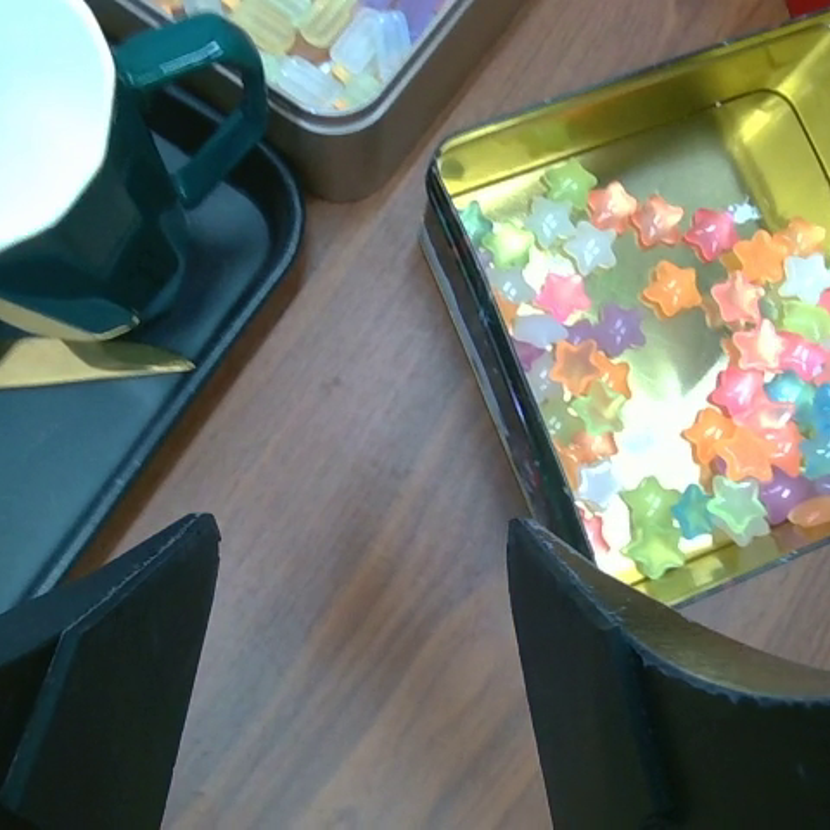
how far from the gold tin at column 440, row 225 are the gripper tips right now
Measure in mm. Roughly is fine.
130 millimetres.
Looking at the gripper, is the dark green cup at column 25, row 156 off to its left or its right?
Left.
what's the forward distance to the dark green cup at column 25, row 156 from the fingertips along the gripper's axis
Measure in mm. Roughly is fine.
74 millimetres.
